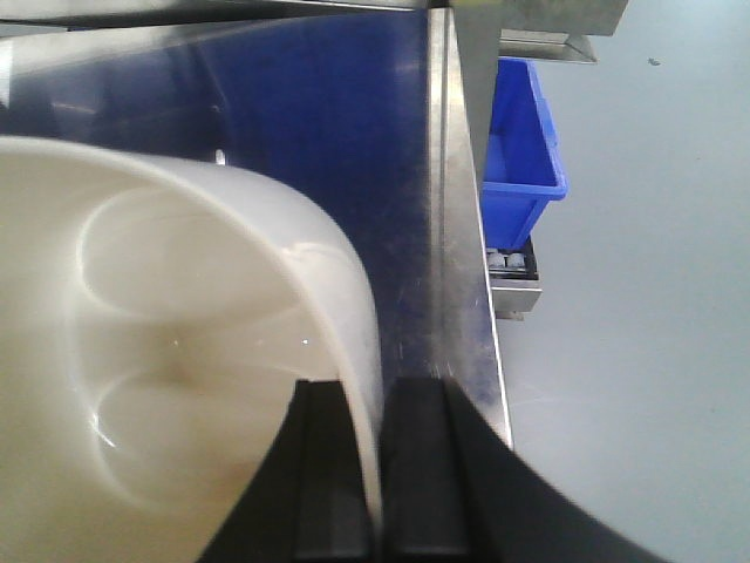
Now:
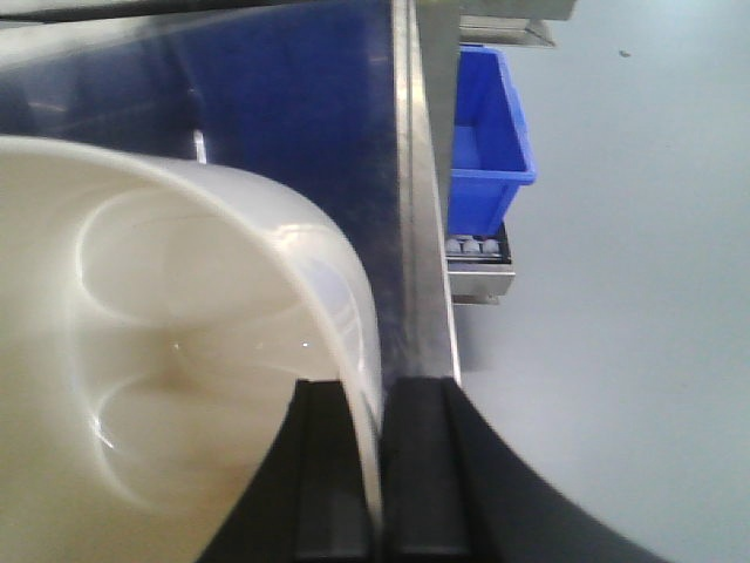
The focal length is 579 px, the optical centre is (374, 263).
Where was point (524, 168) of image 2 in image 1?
[554, 182]
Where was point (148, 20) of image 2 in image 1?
[176, 29]
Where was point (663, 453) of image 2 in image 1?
[689, 482]
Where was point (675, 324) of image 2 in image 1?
[705, 347]
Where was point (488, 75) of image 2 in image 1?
[516, 85]
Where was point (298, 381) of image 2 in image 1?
on the gripper
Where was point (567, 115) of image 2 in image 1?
[598, 127]
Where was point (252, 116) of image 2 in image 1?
[280, 132]
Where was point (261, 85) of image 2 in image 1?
[290, 98]
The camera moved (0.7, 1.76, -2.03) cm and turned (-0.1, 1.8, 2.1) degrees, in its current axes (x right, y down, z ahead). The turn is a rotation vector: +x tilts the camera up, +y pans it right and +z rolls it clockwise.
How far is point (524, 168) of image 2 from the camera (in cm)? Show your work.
In image 1: (554, 182)
Lens distortion: small
Without the rotation = (554, 182) rotated by (0.1, -1.8, -2.1) degrees = (531, 176)
Shift in y = 176 - 168 = 8 px, too small to triangulate
Estimated depth ≈ 100.4 cm
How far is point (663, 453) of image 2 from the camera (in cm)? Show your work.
In image 1: (689, 482)
Lens distortion: small
Without the rotation = (689, 482) rotated by (0.1, -1.8, -2.1) degrees = (673, 466)
Shift in y = 466 - 453 = 13 px
Pixels from centre = 466 - 263 = 203 px
Depth = (focal length * move down - pixels from centre * move ahead) / shift = (579 * 1.76 - 203 * (-2.03)) / 13 = (1019.04 - (-412.09)) / 13 = 1431.13 / 13 = 110.1 cm
